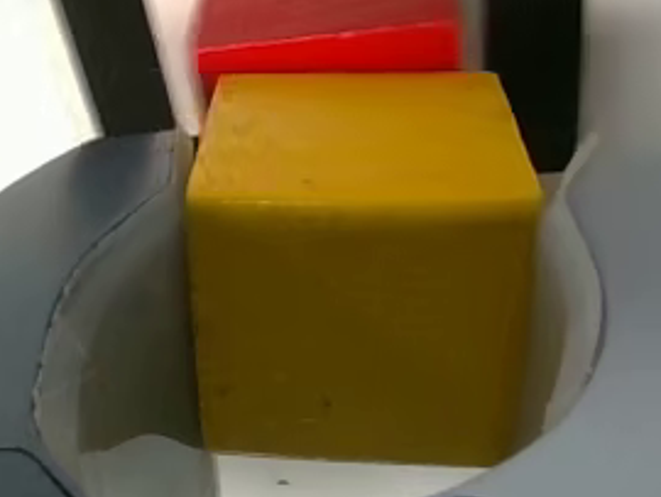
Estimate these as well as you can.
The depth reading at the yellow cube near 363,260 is 4 in.
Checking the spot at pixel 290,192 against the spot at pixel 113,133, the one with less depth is the spot at pixel 290,192.
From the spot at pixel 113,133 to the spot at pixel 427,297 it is 4 in.
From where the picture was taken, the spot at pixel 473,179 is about 4 in away.
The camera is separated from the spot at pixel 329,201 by 4 in.
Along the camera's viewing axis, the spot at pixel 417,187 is 4 in out.
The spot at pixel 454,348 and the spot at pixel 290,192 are 1 in apart.
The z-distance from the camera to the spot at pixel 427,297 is 4 in.
